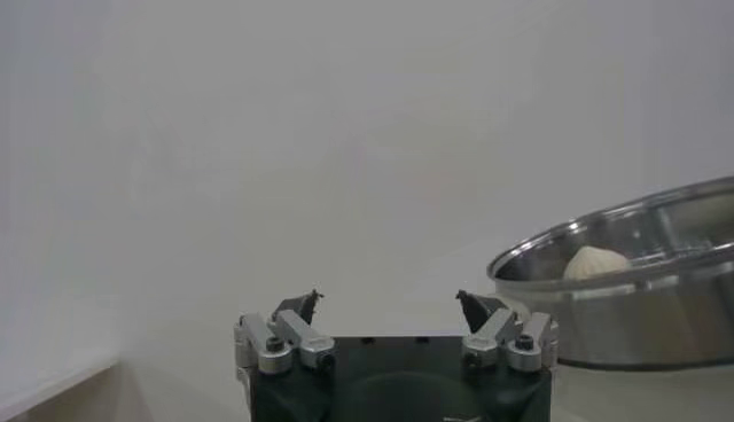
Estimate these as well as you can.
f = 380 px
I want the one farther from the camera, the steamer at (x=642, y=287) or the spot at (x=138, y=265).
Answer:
the spot at (x=138, y=265)
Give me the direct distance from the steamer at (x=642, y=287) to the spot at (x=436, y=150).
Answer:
around 42.0 centimeters
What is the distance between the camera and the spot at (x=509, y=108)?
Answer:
around 62.4 centimeters
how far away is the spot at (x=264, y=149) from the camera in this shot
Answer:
around 64.7 centimeters
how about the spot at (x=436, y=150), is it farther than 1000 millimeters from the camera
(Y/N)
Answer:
N
